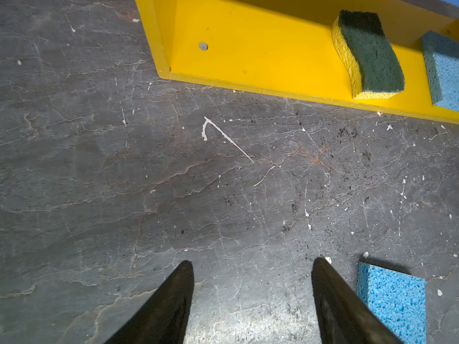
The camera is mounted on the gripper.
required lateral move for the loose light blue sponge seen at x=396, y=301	right
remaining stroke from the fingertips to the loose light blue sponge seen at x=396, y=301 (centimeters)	5.7
